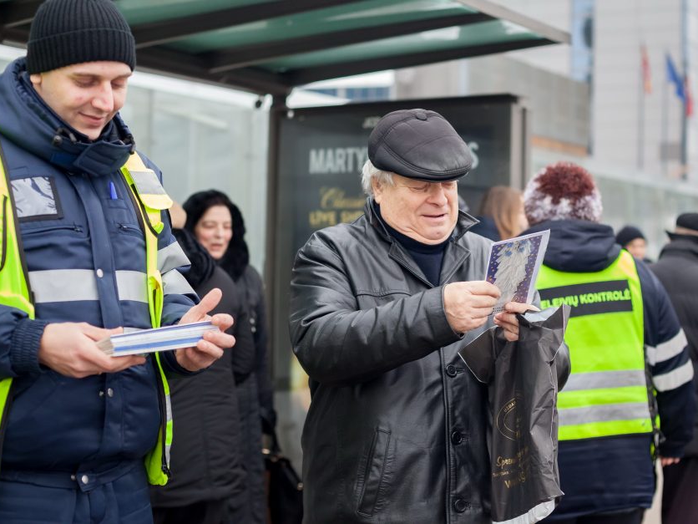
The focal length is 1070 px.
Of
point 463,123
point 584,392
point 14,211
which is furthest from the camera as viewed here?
point 463,123

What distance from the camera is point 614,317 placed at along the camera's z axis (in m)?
4.06

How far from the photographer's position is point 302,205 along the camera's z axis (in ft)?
21.9

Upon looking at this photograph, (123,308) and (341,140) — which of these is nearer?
(123,308)

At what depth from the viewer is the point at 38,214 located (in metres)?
2.41

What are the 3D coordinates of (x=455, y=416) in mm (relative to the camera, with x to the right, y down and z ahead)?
(284, 413, 2851)

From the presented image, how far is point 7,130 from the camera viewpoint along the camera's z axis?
2.41 metres

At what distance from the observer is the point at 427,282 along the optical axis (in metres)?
2.95

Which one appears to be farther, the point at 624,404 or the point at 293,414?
the point at 293,414

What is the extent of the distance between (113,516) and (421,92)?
825 inches

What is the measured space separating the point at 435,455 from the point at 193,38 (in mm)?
3583

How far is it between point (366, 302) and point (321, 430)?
38cm

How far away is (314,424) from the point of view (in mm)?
3023

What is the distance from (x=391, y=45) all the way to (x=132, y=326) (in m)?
3.95

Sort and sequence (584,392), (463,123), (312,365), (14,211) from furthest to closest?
(463,123)
(584,392)
(312,365)
(14,211)

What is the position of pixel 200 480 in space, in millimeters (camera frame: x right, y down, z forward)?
(-650, 955, 4672)

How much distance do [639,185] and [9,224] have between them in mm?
12221

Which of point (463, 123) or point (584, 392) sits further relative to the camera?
point (463, 123)

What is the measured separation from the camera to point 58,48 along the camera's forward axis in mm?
2437

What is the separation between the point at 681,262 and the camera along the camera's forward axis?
6008mm

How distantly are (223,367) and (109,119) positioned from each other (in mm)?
2511

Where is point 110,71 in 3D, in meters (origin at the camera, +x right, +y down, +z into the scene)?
(-0.55, -0.44, 2.48)

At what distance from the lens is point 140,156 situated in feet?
9.36
